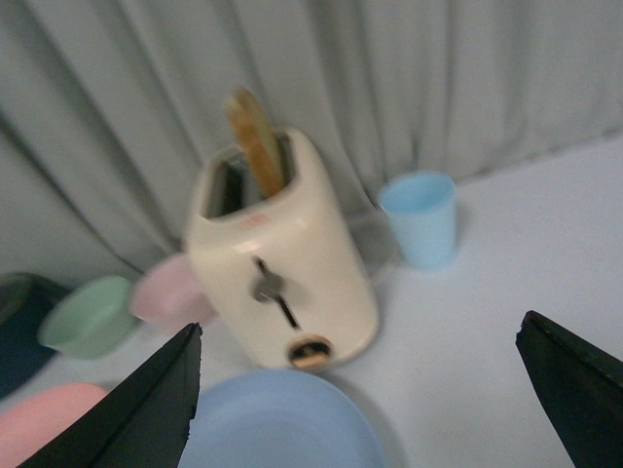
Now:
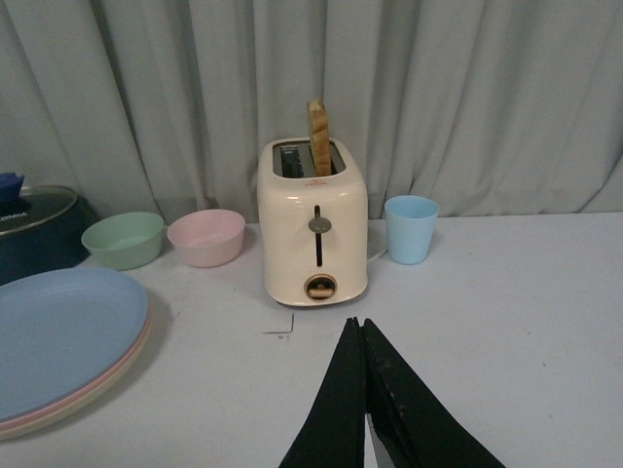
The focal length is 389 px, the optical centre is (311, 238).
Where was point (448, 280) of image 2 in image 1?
[491, 280]
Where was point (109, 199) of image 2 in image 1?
[70, 271]
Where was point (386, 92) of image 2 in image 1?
[341, 43]
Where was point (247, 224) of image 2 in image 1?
hidden
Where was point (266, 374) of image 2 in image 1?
out of view
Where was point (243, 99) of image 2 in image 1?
[161, 116]
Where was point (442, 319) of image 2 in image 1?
[492, 351]
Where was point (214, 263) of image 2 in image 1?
hidden
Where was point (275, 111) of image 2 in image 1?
[205, 118]
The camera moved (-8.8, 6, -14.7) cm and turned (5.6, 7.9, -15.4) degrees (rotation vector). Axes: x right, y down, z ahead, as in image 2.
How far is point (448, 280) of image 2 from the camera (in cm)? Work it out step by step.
Match in image 1: (491, 280)
Lens distortion: small
Corrected for the turn = (491, 280) rotated by (-5.6, -7.9, 15.4) degrees = (411, 354)
Shift in y = 354 - 280 = 74 px
Pixels from centre = 354 - 238 = 116 px
Depth = (focal length × move down - pixels from centre × move ahead) / shift = (389 × 6 - 116 × (-14.7)) / 74 = (2334 - (-1705.2)) / 74 = 4039.2 / 74 = 54.6 cm
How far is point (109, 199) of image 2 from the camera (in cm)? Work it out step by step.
Match in image 1: (70, 271)
Lens distortion: small
Corrected for the turn = (70, 271) rotated by (-5.6, -7.9, 15.4) degrees = (-18, 234)
Shift in x = -18 - 109 = -127 px
Pixels from centre = -18 - 311 = -329 px
Depth = (focal length × move right - pixels from centre × move ahead) / shift = (389 × (-8.8) - (-329) × (-14.7)) / (-127) = (-3423.2 - 4836.3) / (-127) = -8259.5 / (-127) = 65.0 cm
